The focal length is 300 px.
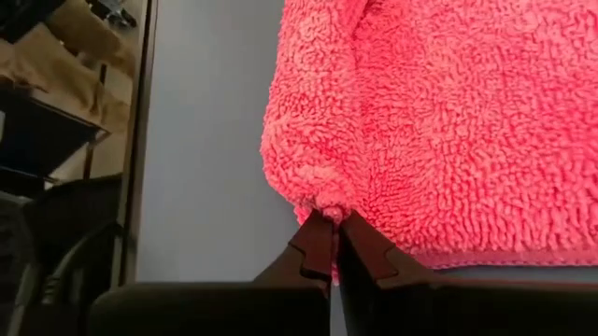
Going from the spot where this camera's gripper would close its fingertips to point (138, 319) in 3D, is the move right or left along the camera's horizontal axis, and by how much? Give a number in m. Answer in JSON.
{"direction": "left", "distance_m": 0.029}

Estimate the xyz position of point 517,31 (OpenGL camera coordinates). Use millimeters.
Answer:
(77, 50, -107)

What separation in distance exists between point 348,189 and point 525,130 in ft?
0.20

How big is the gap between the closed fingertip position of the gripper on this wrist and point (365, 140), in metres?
0.04

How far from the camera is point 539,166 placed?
9.4 centimetres

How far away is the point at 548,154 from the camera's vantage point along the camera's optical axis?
9.3cm

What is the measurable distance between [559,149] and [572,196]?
0.01 meters

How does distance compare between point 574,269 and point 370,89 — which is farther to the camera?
point 370,89

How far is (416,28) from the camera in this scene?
0.12 metres

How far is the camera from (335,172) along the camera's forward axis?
0.10 m

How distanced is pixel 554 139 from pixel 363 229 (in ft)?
0.23

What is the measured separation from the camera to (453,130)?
0.11 meters

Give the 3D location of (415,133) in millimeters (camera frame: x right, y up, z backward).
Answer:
(42, 14, -112)

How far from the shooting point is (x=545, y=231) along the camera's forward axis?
0.09 meters

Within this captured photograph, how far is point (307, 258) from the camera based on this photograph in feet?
0.22

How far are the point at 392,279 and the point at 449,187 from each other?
5.6 cm

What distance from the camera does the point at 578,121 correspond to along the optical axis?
3.66 inches

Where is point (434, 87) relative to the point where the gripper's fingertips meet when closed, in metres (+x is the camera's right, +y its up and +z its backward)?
(0.040, 0.050, -0.004)

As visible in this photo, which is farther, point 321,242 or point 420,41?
point 420,41

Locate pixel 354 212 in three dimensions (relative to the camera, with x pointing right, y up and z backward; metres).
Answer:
(0.017, -0.014, -0.098)

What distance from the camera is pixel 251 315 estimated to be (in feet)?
0.11

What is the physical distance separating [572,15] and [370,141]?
0.08 m

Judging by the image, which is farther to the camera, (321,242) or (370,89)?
(370,89)

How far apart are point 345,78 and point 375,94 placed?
0.059 feet
